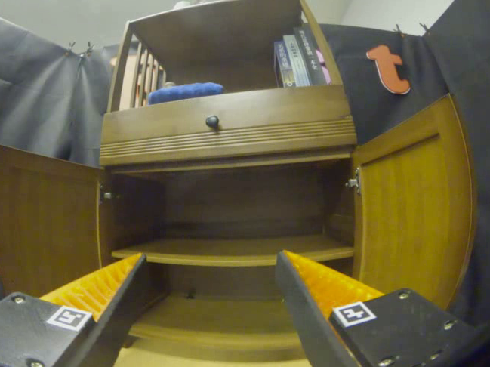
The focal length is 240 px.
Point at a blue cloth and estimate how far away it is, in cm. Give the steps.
Pixel: (196, 89)
Edge pixels: (148, 97), (221, 86)
Size in pixels = sqrt((221 - 148)**2 + (97 - 86)**2) = 74 px
Actual size ~ 18.0 cm
Distance from the camera = focal length * actual size / size in pixels = 240 * 18.0 / 74 = 58.4 cm
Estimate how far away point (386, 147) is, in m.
0.294
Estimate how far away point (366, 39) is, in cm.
91.0
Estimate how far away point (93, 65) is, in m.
1.104
